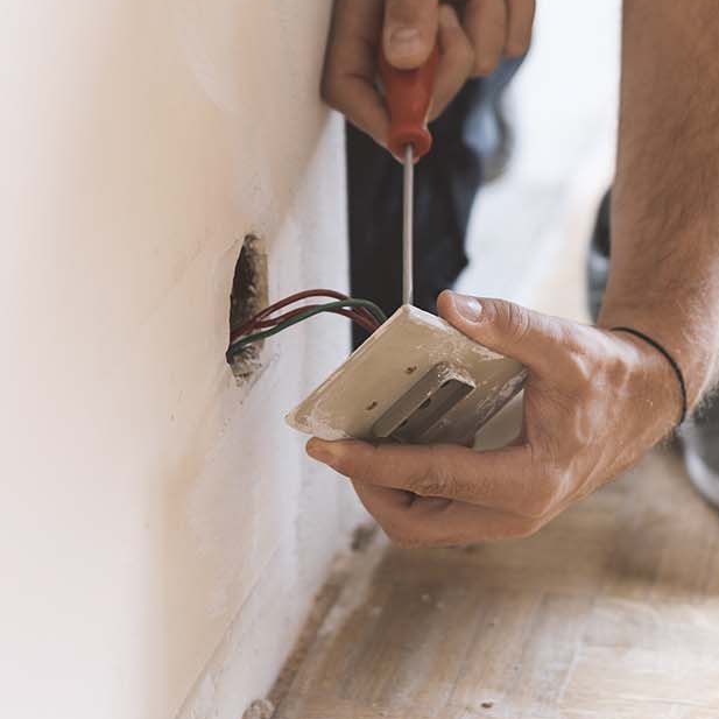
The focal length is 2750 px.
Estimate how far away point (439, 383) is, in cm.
121.5
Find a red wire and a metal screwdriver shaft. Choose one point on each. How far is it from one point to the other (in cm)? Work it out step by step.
Red wire: pixel (298, 312), depth ≈ 125.3 cm
Metal screwdriver shaft: pixel (409, 145), depth ≈ 129.2 cm
Gap across the image ≈ 9.3 cm
Depth gap = 129.2 - 125.3 = 3.9 cm
Distance = sqrt(gap across the image^2 + depth gap^2) = sqrt(9.3^2 + 3.9^2) = 10.1 cm
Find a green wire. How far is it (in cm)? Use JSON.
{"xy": [303, 316], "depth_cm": 124.9}
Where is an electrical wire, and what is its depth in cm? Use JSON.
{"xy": [294, 317], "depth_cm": 125.1}
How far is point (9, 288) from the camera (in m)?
1.037
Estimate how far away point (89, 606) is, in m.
1.115
